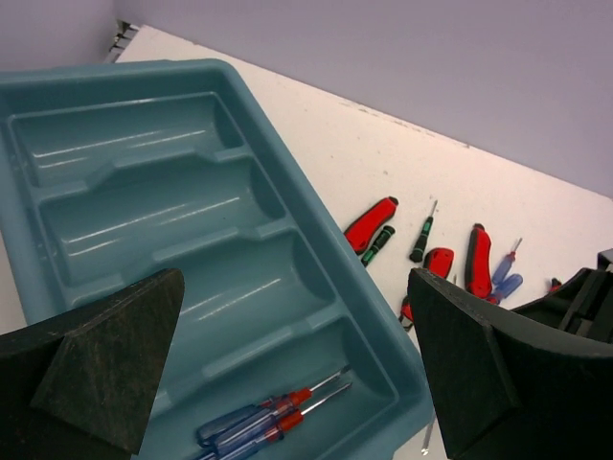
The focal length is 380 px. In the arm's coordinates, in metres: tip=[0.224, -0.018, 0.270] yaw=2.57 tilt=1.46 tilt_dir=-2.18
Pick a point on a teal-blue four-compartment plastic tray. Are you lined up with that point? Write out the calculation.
Teal-blue four-compartment plastic tray: at (144, 168)
Going straight down, the gripper lands at: (224, 391)
Gap right in the image ≈ -0.117 m
Gap up in the image ≈ 0.215 m
Image right, in the arm's axes = (cos(yaw), sin(yaw)) = (cos(2.57), sin(2.57)) = (-0.841, 0.541)
Image up, in the arm's axes = (-sin(yaw), cos(yaw)) = (-0.541, -0.841)
Move = gap right × image right + gap up × image up = -0.117 × (-0.841, 0.541) + 0.215 × (-0.541, -0.841) = (-0.018, -0.244) m
New position = tip + move = (0.224, -0.018) + (-0.018, -0.244) = (0.206, -0.262) m
Length of the move = √((-0.018)² + (-0.244)²) = 0.245 m
Lined up (within 0.02 m)? 0.245 ≥ 0.02, so no
